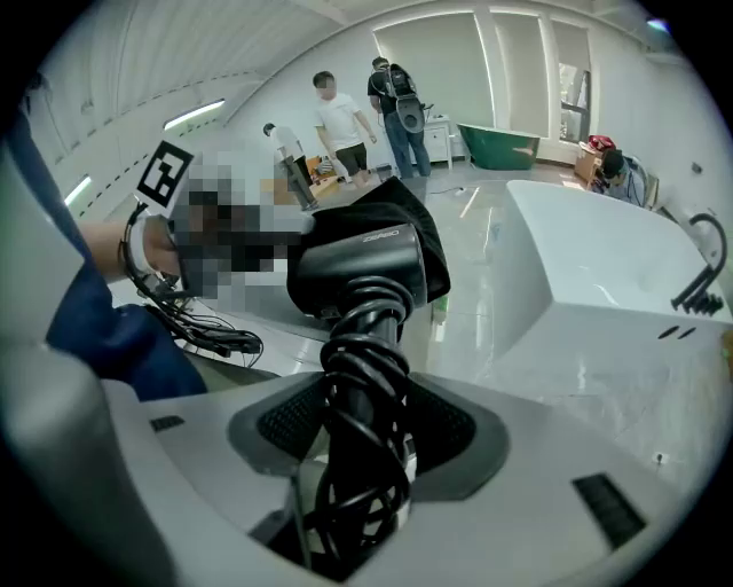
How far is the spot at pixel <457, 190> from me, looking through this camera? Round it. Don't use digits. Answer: one hundred seventy-nine centimetres
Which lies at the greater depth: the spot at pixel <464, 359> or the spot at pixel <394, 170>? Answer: the spot at pixel <394, 170>
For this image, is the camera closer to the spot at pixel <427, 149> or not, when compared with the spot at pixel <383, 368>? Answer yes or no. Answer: no
